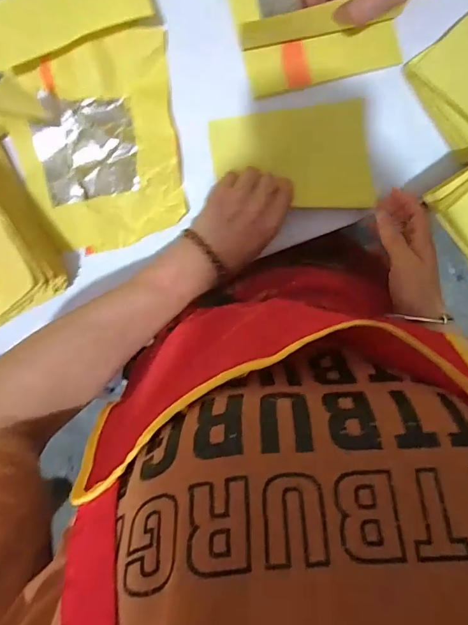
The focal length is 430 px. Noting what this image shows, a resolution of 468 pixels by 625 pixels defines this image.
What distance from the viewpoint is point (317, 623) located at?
0.488 ft

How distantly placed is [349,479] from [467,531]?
0.045 meters

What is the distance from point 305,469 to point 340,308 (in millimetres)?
245

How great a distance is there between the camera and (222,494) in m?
0.172

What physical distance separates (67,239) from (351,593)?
0.406 meters

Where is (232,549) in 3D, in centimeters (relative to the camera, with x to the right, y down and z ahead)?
(0.1, 8.2, 16.3)

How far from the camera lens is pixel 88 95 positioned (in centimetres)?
43.0

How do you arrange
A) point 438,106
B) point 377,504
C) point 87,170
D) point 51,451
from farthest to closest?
point 87,170 → point 438,106 → point 51,451 → point 377,504

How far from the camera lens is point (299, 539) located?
16.5 cm

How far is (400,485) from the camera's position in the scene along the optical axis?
16.9 cm

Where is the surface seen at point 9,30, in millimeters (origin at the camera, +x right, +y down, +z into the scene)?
(-217, -275, 405)

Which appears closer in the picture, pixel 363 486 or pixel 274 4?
pixel 363 486

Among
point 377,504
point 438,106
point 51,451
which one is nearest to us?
point 377,504

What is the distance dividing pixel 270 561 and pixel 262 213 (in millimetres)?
273

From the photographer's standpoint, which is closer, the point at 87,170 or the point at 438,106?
the point at 438,106

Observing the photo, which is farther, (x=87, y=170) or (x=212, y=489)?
(x=87, y=170)

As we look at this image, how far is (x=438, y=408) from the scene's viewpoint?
0.188 metres

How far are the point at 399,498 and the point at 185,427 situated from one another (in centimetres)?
9.1

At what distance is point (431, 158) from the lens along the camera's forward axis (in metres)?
0.414

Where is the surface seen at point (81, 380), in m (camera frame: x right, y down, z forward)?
(-0.109, 0.047, 0.332)

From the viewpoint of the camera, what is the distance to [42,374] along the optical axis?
1.044 feet

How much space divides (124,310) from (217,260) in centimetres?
8.6

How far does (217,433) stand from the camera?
186 millimetres
